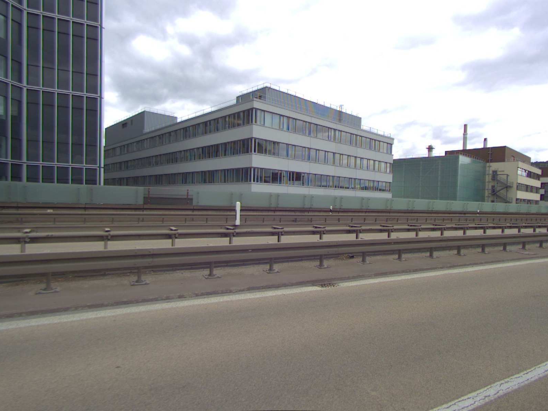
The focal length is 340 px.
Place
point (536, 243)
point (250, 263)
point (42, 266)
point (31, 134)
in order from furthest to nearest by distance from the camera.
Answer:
point (536, 243) > point (31, 134) > point (250, 263) > point (42, 266)

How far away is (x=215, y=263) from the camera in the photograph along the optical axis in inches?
293

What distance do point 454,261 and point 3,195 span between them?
13.8m

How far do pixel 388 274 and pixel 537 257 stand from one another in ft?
21.3

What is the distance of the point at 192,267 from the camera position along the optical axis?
7.26m

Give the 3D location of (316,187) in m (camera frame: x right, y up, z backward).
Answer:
(6.69, 2.74, -52.30)

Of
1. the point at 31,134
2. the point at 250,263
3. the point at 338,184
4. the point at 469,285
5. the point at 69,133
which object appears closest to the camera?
the point at 469,285

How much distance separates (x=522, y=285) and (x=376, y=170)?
5928cm

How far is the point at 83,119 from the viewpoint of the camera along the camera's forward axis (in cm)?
4235

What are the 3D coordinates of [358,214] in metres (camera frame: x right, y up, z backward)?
(6.91, -0.71, -27.12)

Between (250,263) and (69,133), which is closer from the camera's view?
(250,263)

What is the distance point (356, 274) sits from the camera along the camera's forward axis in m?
7.27

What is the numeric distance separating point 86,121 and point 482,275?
46.4 meters

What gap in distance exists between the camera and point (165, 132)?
6273 centimetres

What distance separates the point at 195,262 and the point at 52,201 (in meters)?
15.2

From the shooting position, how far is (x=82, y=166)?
42410 mm

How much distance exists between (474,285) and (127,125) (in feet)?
278

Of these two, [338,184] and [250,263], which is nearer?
[250,263]

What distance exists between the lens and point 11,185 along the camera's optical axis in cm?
1128

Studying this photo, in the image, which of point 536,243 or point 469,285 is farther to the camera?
point 536,243

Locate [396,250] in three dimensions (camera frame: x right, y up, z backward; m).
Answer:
(3.40, -1.19, -9.18)

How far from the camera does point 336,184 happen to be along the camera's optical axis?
5568 cm

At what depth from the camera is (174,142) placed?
59861mm
